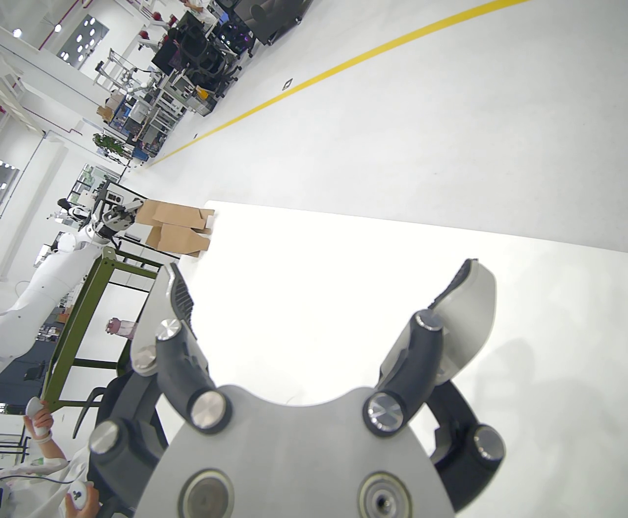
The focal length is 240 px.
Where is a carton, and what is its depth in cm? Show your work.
Location: (179, 227)
Opposite edges: (169, 251), (176, 204)
Apparent size = √((176 - 169)² + (251 - 204)²) = 48 px
Actual size ≈ 13.9 cm
Distance from the camera = focal length × actual size / apparent size = 240 × 13.9 / 48 = 69.5 cm
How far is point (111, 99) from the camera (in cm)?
435.1
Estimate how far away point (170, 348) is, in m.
0.071
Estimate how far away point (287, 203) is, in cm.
161.7
